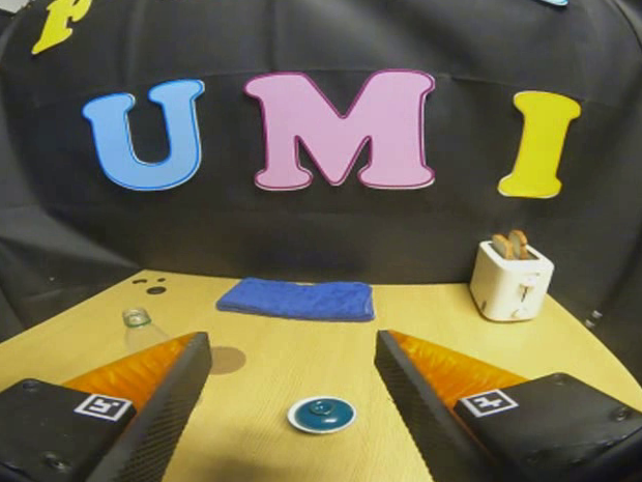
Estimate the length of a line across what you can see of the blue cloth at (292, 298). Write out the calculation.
Real size ≈ 36.6 cm
Edge pixels: (223, 296), (372, 302)
Size in pixels = √((372 - 223)² + (302 - 296)²) = 149 px
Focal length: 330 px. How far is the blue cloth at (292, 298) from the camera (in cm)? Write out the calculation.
Distance from the camera = focal length · real size / size in pixels = 330 · 36.6 / 149 = 81.1 cm
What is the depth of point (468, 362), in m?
0.104
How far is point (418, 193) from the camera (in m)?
0.712
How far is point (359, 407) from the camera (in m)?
0.423
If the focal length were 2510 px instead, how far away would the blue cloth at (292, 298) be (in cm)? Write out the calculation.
Distance from the camera = focal length · real size / size in pixels = 2510 · 36.6 / 149 = 616.6 cm
